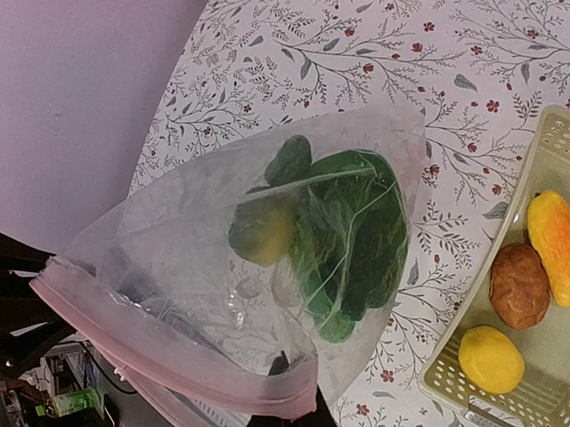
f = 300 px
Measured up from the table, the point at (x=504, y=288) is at 5.0 cm.
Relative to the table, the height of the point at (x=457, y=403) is 8.2 cm.
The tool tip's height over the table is 27.2 cm.
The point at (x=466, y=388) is 5.5 cm above the table.
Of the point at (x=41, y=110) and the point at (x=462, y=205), the point at (x=41, y=110) is higher.
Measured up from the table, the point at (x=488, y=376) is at 6.0 cm.
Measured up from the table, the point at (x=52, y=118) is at 21.0 cm.
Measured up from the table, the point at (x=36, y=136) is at 23.2 cm.
